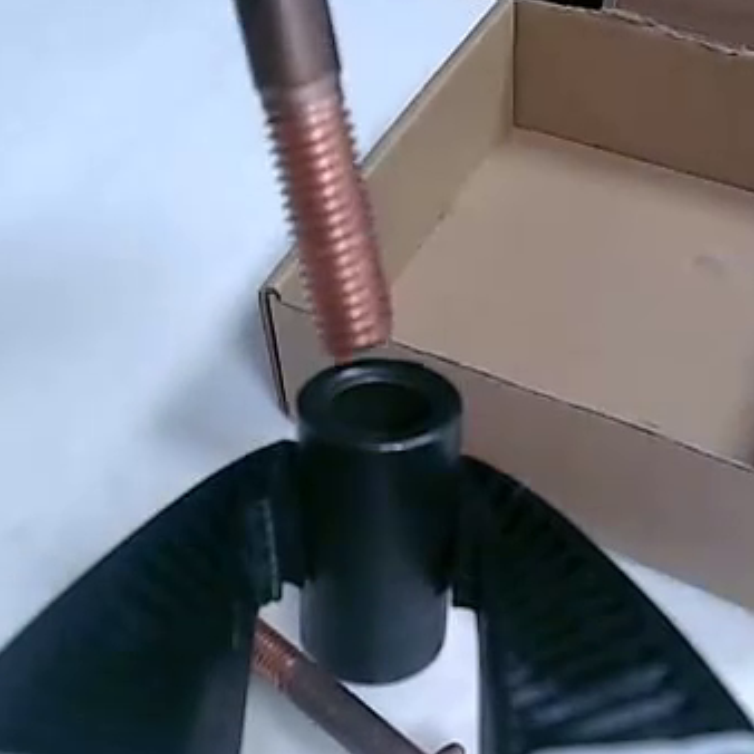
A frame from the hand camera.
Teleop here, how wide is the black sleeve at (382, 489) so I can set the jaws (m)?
0.019 m
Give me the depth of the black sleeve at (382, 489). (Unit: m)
0.119 m
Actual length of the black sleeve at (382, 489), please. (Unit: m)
0.043 m
